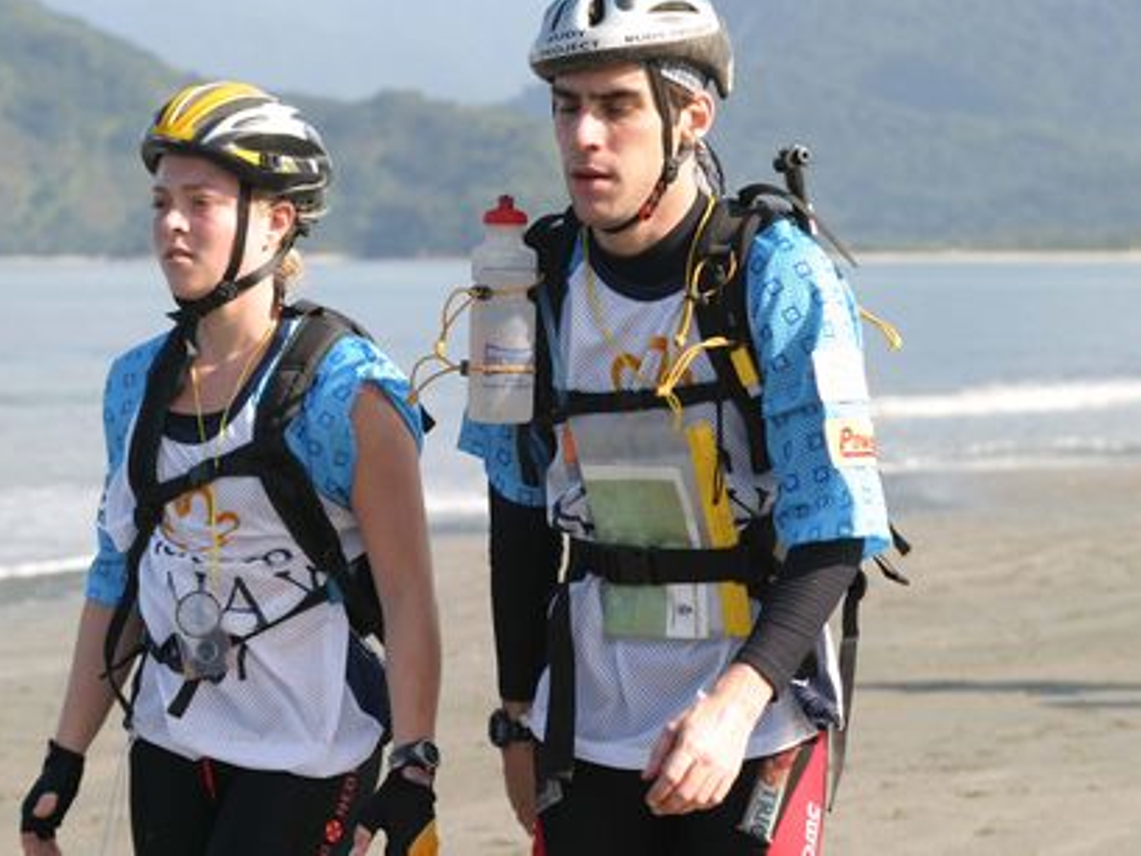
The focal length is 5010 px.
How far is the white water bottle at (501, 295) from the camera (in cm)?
797.7
